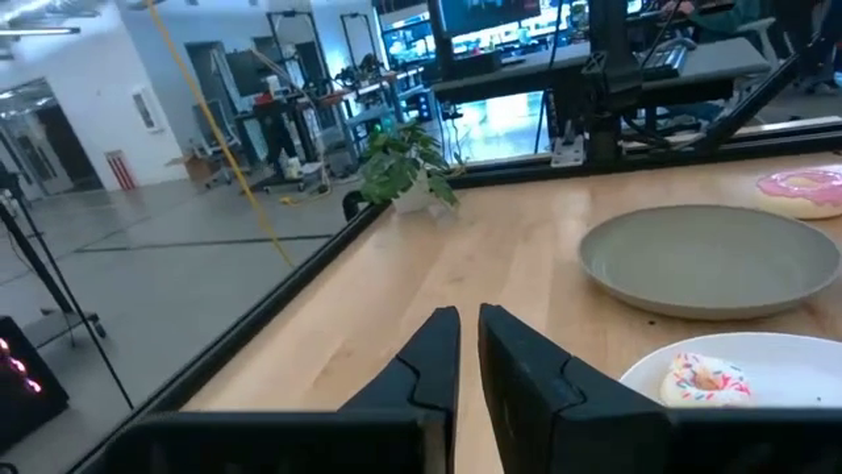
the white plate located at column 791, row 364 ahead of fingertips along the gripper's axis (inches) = 5.4
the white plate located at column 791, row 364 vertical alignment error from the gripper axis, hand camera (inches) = down by 4.5
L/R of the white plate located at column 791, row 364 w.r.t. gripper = right
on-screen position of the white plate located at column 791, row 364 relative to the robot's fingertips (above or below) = below
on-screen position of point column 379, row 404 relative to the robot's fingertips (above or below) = below
